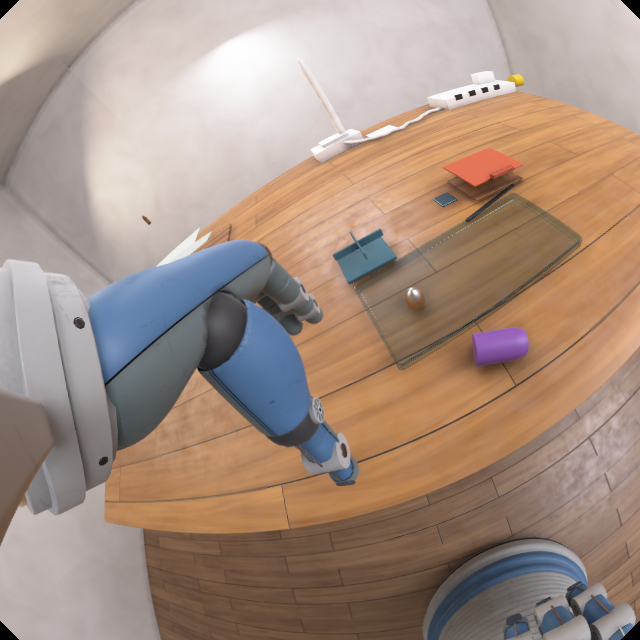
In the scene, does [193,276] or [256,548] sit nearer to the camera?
[193,276]

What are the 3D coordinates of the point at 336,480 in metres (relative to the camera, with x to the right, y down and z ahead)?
(0.014, 0.134, 0.193)

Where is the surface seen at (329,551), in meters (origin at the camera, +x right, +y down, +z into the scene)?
(0.041, 0.987, 0.825)

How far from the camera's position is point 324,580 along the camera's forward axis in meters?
0.742

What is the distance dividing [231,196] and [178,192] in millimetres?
466

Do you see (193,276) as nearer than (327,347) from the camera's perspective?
Yes

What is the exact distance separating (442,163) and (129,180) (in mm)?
2279

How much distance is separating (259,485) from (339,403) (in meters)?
0.196

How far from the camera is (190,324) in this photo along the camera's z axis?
3.61 inches

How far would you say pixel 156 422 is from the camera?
0.263 feet

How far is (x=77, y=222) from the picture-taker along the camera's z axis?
1.624m

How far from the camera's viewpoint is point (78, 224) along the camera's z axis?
5.384 ft

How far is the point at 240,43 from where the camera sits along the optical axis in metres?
1.064

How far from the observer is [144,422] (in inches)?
2.88

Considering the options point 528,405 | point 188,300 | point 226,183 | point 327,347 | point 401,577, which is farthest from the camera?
point 226,183

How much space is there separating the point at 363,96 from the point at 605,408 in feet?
8.089

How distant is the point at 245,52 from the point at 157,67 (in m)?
0.659

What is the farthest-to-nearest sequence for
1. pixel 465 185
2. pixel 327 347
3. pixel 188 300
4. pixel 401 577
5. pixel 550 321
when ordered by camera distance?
pixel 401 577 → pixel 465 185 → pixel 327 347 → pixel 550 321 → pixel 188 300

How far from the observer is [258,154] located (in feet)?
5.808

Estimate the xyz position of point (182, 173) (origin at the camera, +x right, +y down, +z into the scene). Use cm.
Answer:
(-110.9, -118.2, 170.9)

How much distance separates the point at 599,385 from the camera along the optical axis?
201 mm

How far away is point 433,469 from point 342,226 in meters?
0.573

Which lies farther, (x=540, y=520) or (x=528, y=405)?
(x=540, y=520)
